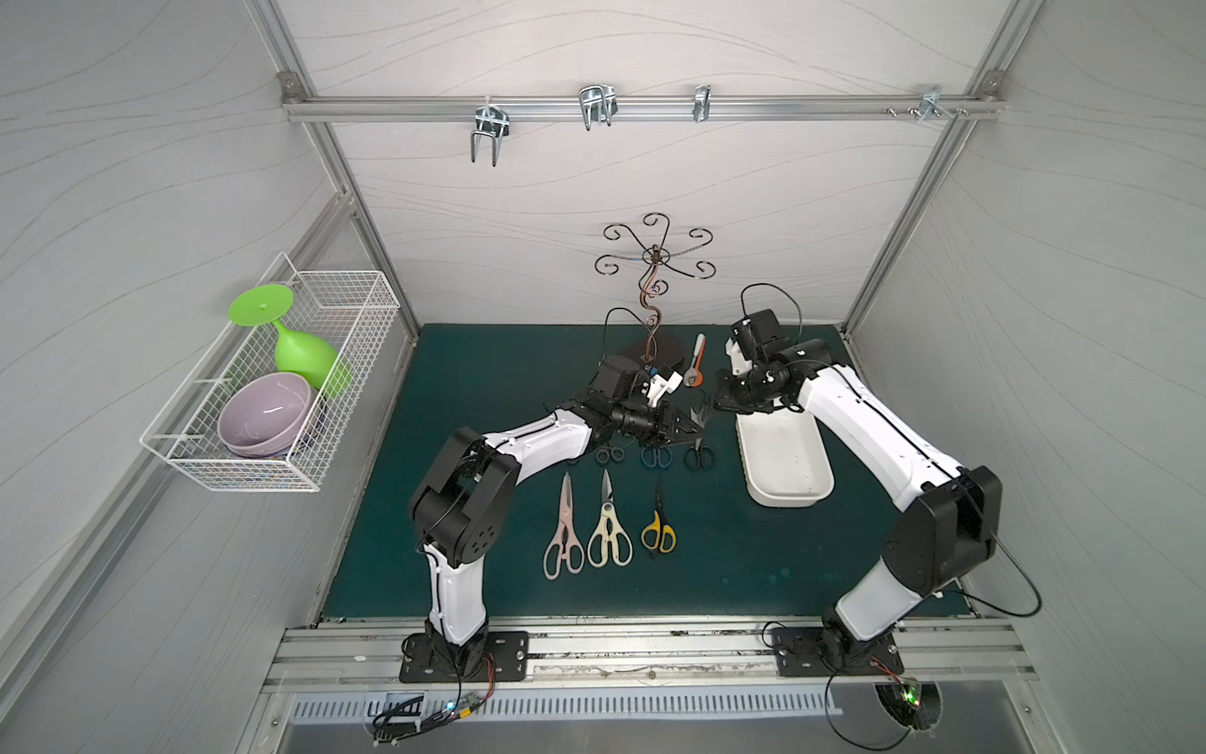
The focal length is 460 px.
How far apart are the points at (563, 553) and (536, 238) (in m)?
0.685
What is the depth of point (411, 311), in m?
1.208
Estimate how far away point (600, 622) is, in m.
0.807
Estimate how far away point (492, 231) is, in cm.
104.6
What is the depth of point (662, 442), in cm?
77.5
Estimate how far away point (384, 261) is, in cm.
107.0
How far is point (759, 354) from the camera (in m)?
0.655
